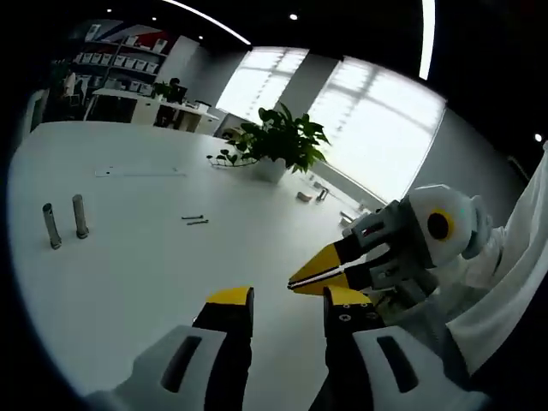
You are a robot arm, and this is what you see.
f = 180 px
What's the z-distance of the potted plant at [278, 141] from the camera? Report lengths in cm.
72.8
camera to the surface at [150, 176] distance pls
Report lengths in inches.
14.5
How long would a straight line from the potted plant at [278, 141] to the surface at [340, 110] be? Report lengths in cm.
204.6
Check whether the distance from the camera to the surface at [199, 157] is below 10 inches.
no
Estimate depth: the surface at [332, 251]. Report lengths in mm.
147
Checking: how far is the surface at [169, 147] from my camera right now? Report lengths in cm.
59.3
